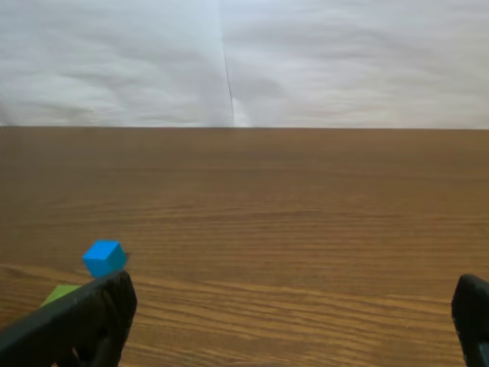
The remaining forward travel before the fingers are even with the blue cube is 7.1 inches.
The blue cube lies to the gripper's left.
